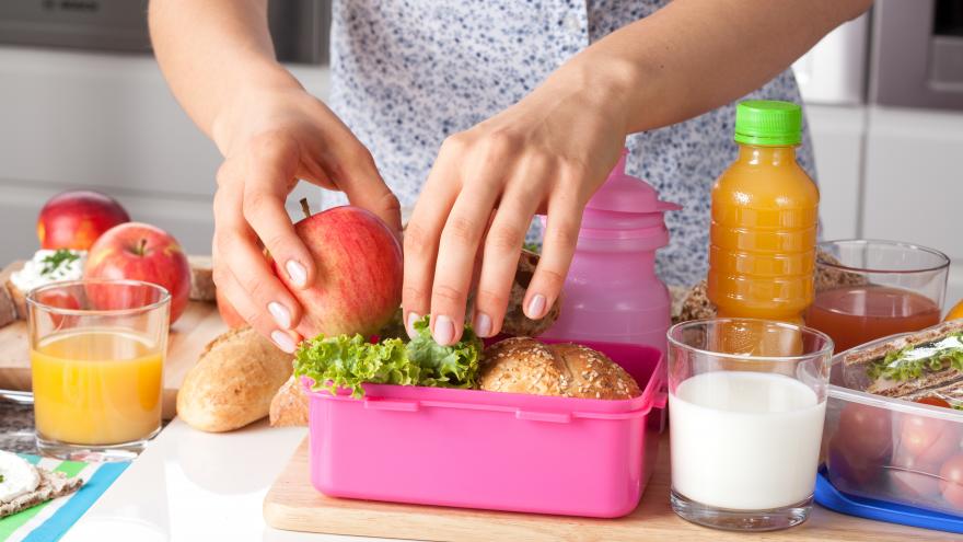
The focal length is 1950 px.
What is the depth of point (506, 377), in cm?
98.1
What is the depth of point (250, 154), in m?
1.048
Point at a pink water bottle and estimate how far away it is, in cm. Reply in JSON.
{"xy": [618, 268], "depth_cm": 107.8}
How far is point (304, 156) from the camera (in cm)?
109.0
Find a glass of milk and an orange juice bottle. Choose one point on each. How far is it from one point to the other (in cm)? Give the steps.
Glass of milk: pixel (745, 422), depth ~ 95.1 cm
Orange juice bottle: pixel (763, 219), depth ~ 104.3 cm
Gap across the image ~ 10.4 cm
Depth gap = 104.3 - 95.1 = 9.2 cm
Total distance = sqrt(gap across the image**2 + depth gap**2) = sqrt(10.4**2 + 9.2**2) = 13.9 cm
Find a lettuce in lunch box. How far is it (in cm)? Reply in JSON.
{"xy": [389, 360], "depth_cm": 97.5}
